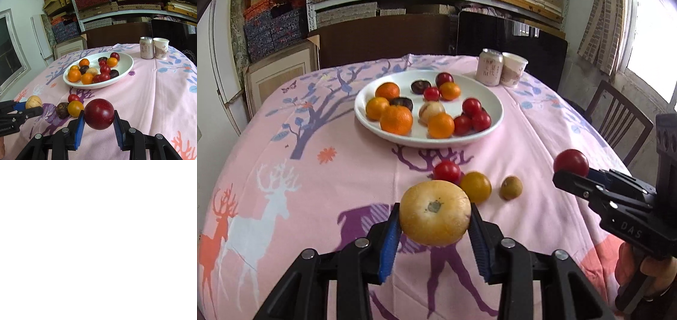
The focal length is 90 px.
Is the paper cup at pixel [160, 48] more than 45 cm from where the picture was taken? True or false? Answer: false
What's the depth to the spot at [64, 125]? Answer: 18.5 cm
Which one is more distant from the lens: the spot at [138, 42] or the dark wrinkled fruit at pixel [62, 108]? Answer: the spot at [138, 42]
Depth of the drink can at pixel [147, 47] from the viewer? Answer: 32.7 cm
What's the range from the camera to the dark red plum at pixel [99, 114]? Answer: 9.2 cm
